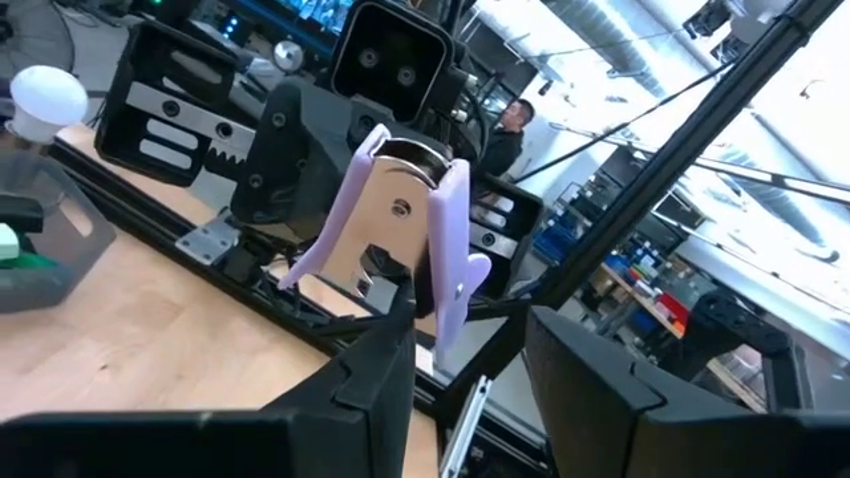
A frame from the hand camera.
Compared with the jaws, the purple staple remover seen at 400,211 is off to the left.
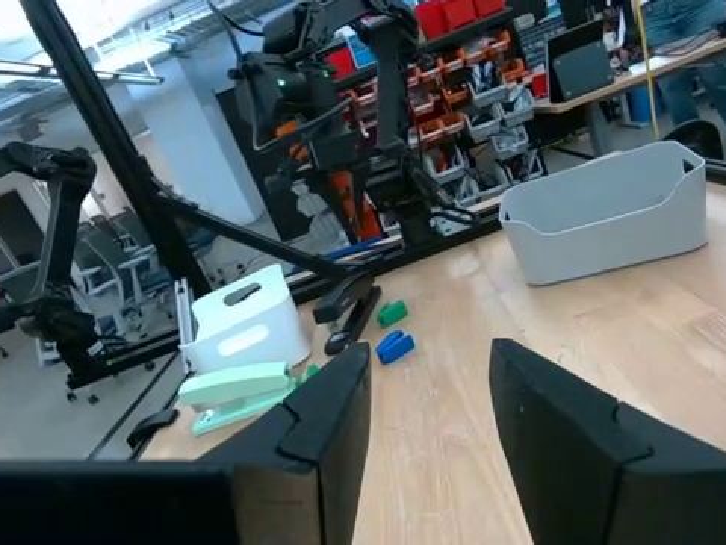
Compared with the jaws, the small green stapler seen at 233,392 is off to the left.
